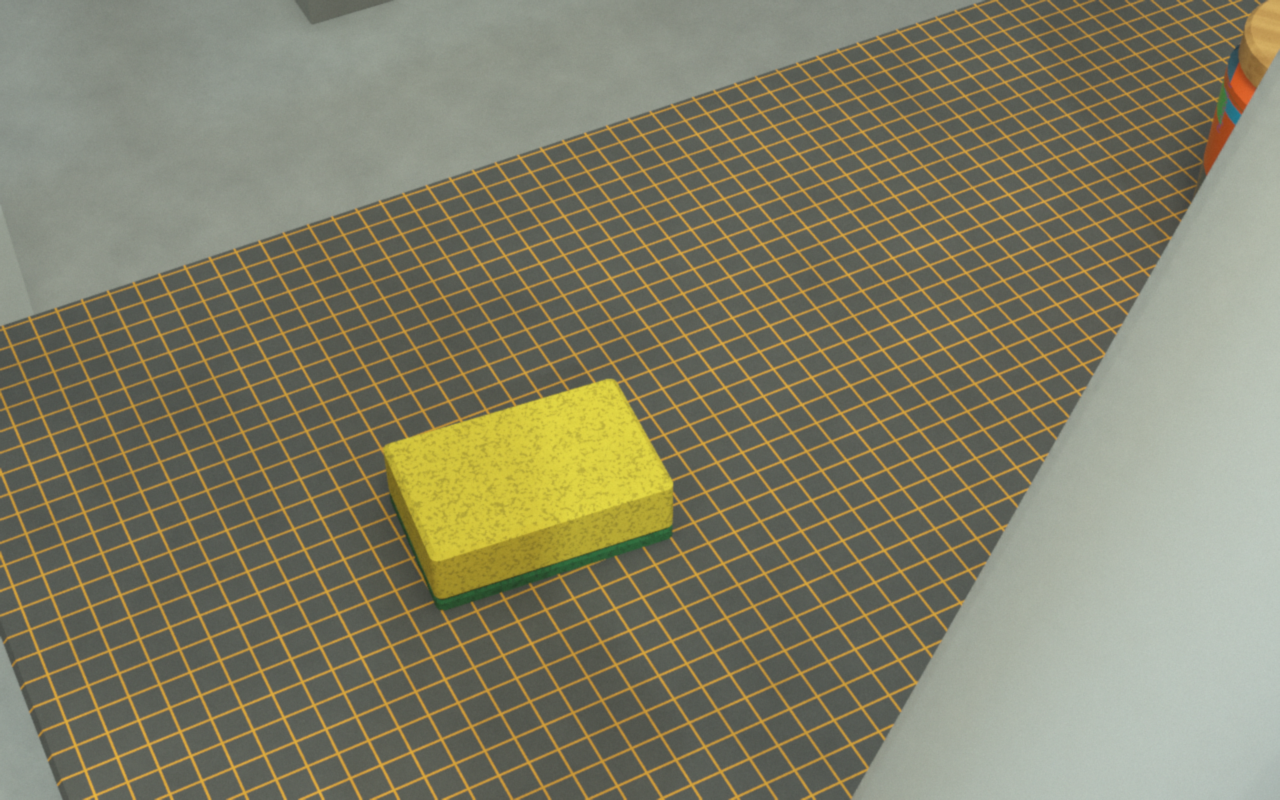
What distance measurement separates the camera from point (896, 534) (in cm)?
75.2

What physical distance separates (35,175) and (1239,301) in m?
1.919

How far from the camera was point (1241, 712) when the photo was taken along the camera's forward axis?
24.2 cm

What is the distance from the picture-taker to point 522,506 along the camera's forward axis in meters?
0.721

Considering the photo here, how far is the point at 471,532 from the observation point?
713 mm

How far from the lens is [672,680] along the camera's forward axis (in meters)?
0.707

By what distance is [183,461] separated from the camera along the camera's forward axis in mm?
778

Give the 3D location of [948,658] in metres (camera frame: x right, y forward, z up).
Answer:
(0.044, 0.289, -0.037)

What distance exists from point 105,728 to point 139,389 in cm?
16.2

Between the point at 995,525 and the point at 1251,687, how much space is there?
0.521m

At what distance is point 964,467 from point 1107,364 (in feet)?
1.753

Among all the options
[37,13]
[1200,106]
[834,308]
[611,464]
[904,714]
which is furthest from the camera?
[37,13]

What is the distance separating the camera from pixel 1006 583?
268 millimetres

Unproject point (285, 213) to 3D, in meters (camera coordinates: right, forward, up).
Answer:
(-0.344, 1.957, 0.181)

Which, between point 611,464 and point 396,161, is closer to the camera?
point 611,464

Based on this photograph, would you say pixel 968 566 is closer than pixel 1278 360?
No

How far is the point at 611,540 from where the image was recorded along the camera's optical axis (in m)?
0.737
